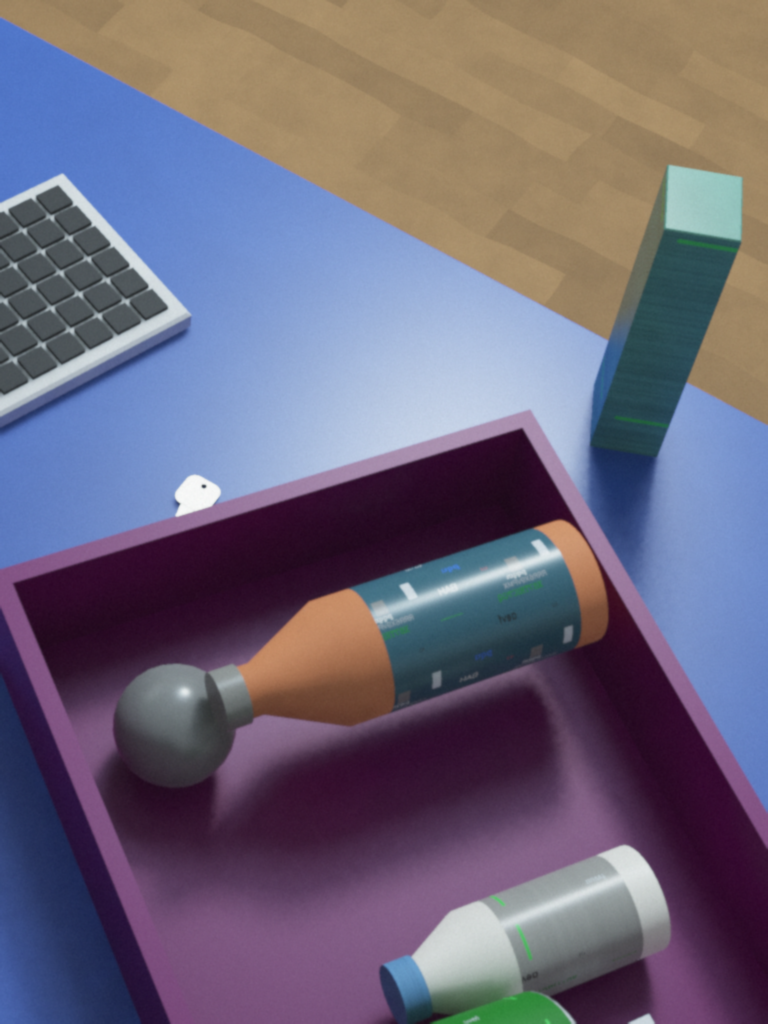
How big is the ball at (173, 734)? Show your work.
Physical span ≈ 6.0 cm
Opposite edges: (142, 673), (198, 782)
Span in pixels = √((198 - 142)² + (782 - 673)²) = 123 px
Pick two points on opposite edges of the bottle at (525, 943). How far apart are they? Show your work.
Physical span ≈ 13.9 cm
Opposite edges: (385, 997), (661, 891)
Span in pixels = √((661 - 385)² + (997 - 891)²) = 296 px
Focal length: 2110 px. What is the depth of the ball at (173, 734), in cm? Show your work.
Distance from the camera = focal length · physical span / span in pixels = 2110 · 6.0 / 123 = 102.9 cm
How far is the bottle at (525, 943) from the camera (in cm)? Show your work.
Distance from the camera = focal length · physical span / span in pixels = 2110 · 13.9 / 296 = 99.1 cm
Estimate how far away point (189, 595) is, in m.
1.11
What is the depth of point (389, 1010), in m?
1.00
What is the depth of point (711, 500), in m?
1.20
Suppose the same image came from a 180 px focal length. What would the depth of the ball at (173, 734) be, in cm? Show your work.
Distance from the camera = focal length · physical span / span in pixels = 180 · 6.0 / 123 = 8.8 cm
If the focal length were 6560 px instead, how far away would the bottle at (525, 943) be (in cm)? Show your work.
Distance from the camera = focal length · physical span / span in pixels = 6560 · 13.9 / 296 = 308.1 cm
